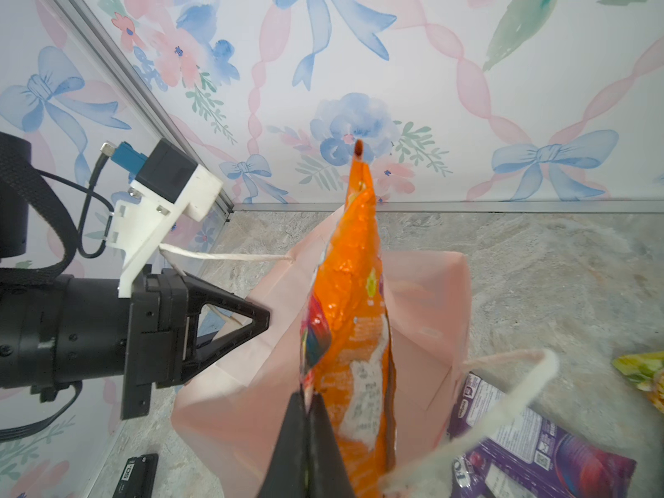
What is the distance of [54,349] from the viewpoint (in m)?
0.134

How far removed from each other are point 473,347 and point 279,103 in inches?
18.93

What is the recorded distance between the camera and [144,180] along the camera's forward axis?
0.162m

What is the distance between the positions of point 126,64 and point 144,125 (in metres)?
0.104

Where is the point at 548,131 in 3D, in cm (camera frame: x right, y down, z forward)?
(30.9, -15.8, 43.3)

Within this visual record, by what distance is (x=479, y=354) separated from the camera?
0.400 m

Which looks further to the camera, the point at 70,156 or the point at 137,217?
the point at 70,156

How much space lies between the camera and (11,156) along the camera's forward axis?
122 millimetres

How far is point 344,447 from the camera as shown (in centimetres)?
7.0

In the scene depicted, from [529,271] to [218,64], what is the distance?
58.9 centimetres

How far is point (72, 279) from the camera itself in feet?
0.510

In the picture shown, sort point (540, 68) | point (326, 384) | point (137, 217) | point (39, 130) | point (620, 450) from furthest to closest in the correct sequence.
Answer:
point (39, 130) > point (540, 68) > point (620, 450) > point (137, 217) > point (326, 384)

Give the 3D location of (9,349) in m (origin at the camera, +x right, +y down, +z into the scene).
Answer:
(-0.160, 0.047, 0.124)

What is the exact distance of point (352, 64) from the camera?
1.378 feet

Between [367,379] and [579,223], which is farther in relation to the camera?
[579,223]

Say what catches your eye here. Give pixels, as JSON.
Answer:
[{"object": "orange packet", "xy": [355, 302]}]

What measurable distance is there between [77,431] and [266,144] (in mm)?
618

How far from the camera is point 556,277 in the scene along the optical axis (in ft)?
1.406
